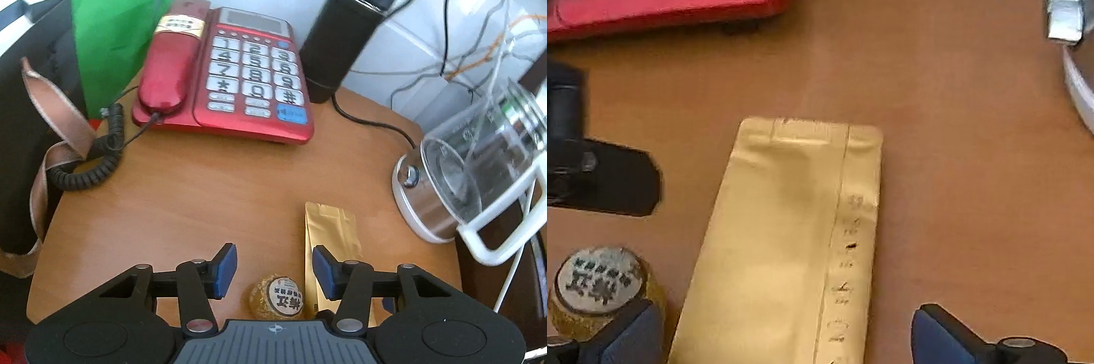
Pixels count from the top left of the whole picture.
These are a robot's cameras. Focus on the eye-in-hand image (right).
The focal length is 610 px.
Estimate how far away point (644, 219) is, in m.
0.229
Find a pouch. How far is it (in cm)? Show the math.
Position in the image: (784, 272)
Edge pixels: (687, 292), (869, 312)
Apparent size = √((869 − 687)² + (312 − 292)²) = 183 px
True size ≈ 5.4 cm
Depth = focal length × true size ÷ apparent size = 610 × 5.4 ÷ 183 = 18.0 cm
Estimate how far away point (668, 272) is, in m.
0.212
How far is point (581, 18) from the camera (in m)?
0.273
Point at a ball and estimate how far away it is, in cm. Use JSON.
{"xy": [604, 288], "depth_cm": 17.2}
